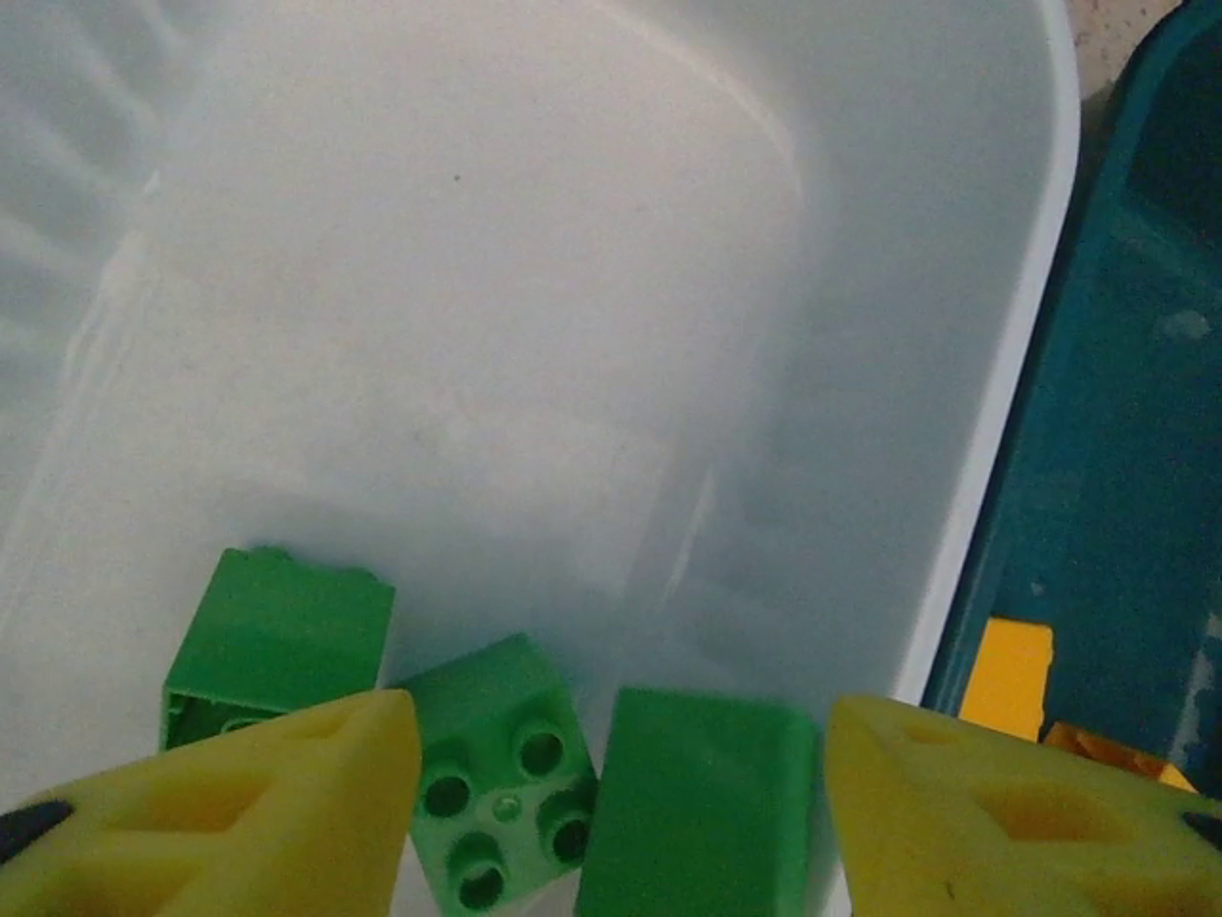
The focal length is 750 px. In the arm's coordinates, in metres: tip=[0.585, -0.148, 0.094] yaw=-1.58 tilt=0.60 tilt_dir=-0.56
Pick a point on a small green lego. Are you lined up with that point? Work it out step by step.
Small green lego: pixel (506, 784)
Going straight down, the gripper lands at: (543, 656)
Gap right in the picture ≈ -0.009 m
Gap up in the picture ≈ -0.018 m
Picture right, in the arm's axes = (cos(yaw), sin(yaw)) = (cos(-1.58), sin(-1.58)) = (-0.009, -1.000)
Picture up, in the arm's axes = (-sin(yaw), cos(yaw)) = (1.000, -0.009)
Move = gap right · picture right + gap up · picture up = -0.009 · (-0.009, -1.000) + (-0.018) · (1.000, -0.009) = (-0.018, 0.009) m
New position = tip + move = (0.585, -0.148) + (-0.018, 0.009) = (0.567, -0.139) m
Length of the move = √((-0.018)² + 0.009²) = 0.02012 m
Lined up (within 0.02 m)? 0.02012 ≥ 0.02, so no
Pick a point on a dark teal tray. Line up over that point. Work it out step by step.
Dark teal tray: pixel (1096, 545)
Going straight down, the gripper lands at: (543, 656)
Gap right in the picture ≈ 0.165 m
Gap up in the picture ≈ 0.013 m
Picture right, in the arm's axes = (cos(yaw), sin(yaw)) = (cos(-1.58), sin(-1.58)) = (-0.009, -1.000)
Picture up, in the arm's axes = (-sin(yaw), cos(yaw)) = (1.000, -0.009)
Move = gap right · picture right + gap up · picture up = 0.165 · (-0.009, -1.000) + 0.013 · (1.000, -0.009) = (0.012, -0.165) m
New position = tip + move = (0.585, -0.148) + (0.012, -0.165) = (0.597, -0.313) m
Length of the move = √(0.012² + (-0.165)²) = 0.165 m
Lined up before the move (within 0.02 m)? 0.165 ≥ 0.02, so no
